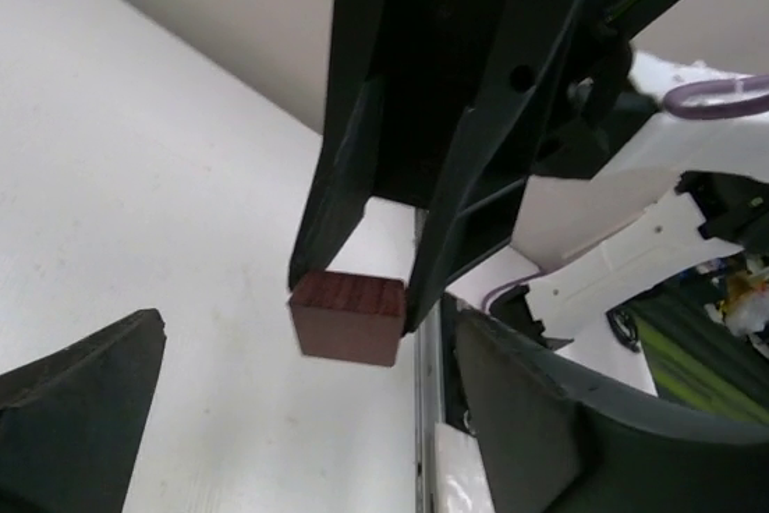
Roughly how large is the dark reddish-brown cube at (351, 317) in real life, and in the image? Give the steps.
Physical size ≈ 2.8 cm
Endpoints: (292, 310), (402, 324)
Apparent size = √((402 - 292)² + (324 - 310)²) = 111 px
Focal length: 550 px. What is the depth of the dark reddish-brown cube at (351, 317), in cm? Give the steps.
Distance = focal length × physical size / apparent size = 550 × 2.8 / 111 = 13.9 cm
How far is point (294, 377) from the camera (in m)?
0.526
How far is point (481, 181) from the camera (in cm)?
18.3
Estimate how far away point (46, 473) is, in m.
0.090
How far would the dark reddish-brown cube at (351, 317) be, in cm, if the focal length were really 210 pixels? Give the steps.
Distance = focal length × physical size / apparent size = 210 × 2.8 / 111 = 5.3 cm
